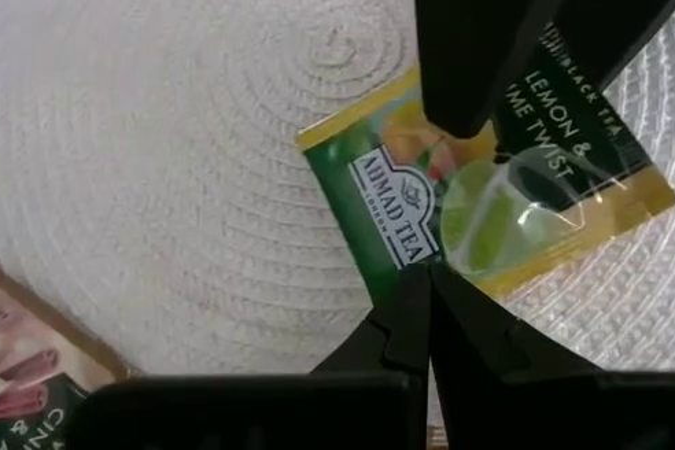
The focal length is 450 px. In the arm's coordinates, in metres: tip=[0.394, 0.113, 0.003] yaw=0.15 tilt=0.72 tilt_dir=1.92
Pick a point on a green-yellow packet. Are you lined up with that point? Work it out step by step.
Green-yellow packet: pixel (497, 203)
Going straight down, the gripper lands at: (434, 283)
Offset right in the picture ≈ 0.016 m
Offset up in the picture ≈ 0.015 m
Picture right, in the arm's axes = (cos(yaw), sin(yaw)) = (cos(0.15), sin(0.15)) = (0.989, 0.149)
Picture up, in the arm's axes = (-sin(yaw), cos(yaw)) = (-0.149, 0.989)
Move = offset right · picture right + offset up · picture up = 0.016 · (0.989, 0.149) + 0.015 · (-0.149, 0.989) = (0.014, 0.017) m
New position = tip + move = (0.394, 0.113) + (0.014, 0.017) = (0.408, 0.130) m
Distance to move = √(0.014² + 0.017²) = 0.022 m
Lined up (within 0.02 m)? 0.022 ≥ 0.02, so no
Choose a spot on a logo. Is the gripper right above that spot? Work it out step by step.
Logo: pixel (393, 184)
Going straight down, the gripper lands at: (434, 283)
Offset right in the picture ≈ -0.008 m
Offset up in the picture ≈ 0.020 m
Picture right, in the arm's axes = (cos(yaw), sin(yaw)) = (cos(0.15), sin(0.15)) = (0.989, 0.149)
Picture up, in the arm's axes = (-sin(yaw), cos(yaw)) = (-0.149, 0.989)
Move = offset right · picture right + offset up · picture up = -0.008 · (0.989, 0.149) + 0.020 · (-0.149, 0.989) = (-0.011, 0.019) m
New position = tip + move = (0.394, 0.113) + (-0.011, 0.019) = (0.383, 0.132) m
Distance to move = √((-0.011)² + 0.019²) = 0.022 m
Lined up (within 0.02 m)? 0.022 ≥ 0.02, so no
